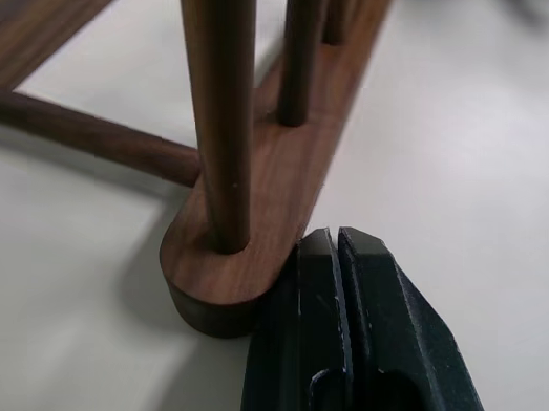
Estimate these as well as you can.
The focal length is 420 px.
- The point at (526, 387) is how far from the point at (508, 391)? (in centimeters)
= 0.5
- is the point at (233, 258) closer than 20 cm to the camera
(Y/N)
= Y
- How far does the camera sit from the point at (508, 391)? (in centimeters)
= 8.6
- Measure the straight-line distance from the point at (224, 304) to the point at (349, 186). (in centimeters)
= 5.5
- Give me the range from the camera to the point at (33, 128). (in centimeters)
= 11.2
